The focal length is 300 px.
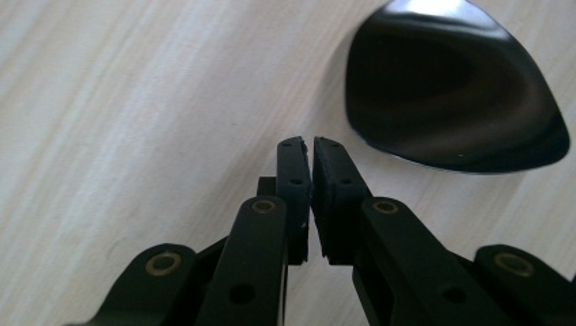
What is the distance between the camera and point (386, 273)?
2.43 inches

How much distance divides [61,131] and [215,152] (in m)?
0.065

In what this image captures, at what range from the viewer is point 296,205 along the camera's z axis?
0.081m

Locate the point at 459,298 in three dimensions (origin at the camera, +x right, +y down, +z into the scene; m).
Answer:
(0.030, 0.023, 0.051)

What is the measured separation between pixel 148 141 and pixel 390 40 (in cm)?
11.0

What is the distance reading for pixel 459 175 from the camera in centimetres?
13.3

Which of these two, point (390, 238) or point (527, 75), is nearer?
point (390, 238)

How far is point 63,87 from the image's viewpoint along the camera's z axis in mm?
124

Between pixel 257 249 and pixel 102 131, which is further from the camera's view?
pixel 102 131

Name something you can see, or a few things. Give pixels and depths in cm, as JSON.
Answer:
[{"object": "blade", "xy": [448, 87], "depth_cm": 11.6}]

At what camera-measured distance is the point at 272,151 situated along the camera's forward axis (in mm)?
129

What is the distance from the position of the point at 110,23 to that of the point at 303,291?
0.466 feet

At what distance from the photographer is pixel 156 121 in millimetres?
126

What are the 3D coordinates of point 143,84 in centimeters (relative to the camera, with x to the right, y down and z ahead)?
(-6.2, -3.4, 12.6)

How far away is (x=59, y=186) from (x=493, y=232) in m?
0.192

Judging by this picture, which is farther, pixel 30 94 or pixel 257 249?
pixel 30 94

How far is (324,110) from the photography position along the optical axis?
13.0 cm

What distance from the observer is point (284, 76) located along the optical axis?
0.129 metres
